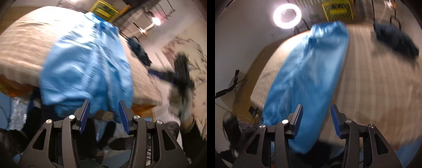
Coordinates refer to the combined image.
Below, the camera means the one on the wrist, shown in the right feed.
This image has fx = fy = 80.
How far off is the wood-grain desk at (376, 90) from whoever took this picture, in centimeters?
17cm, roughly.
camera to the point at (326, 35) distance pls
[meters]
It's roughly 0.34m from the lens.
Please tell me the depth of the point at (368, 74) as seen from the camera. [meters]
Looks like 0.20m.
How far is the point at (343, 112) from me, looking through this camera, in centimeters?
It's roughly 18cm from the lens.
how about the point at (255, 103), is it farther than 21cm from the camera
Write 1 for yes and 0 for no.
1
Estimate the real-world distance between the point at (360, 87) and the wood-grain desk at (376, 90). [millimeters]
approx 48mm
